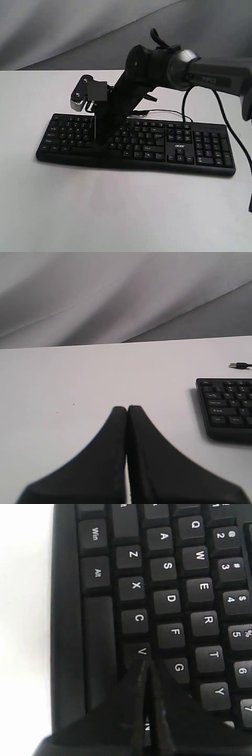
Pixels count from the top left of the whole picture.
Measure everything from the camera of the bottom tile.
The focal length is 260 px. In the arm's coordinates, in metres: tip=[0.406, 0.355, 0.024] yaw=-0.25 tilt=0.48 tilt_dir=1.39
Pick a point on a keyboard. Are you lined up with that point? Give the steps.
Keyboard: pixel (187, 583)
Going straight down, the gripper lands at: (148, 687)
Error right in the picture ≈ 0.021 m
Error up in the picture ≈ 0.057 m
Picture right, in the arm's axes = (cos(yaw), sin(yaw)) = (cos(-0.25), sin(-0.25)) = (0.969, -0.247)
Picture up, in the arm's axes = (-sin(yaw), cos(yaw)) = (0.247, 0.969)
Move = error right × picture right + error up × picture up = 0.021 × (0.969, -0.247) + 0.057 × (0.247, 0.969) = (0.034, 0.050) m
New position = tip + move = (0.406, 0.355) + (0.034, 0.050) = (0.440, 0.405) m
Length of the move = √(0.034² + 0.050²) = 0.060 m
Lined up (within 0.02 m)? 0.060 ≥ 0.02, so no
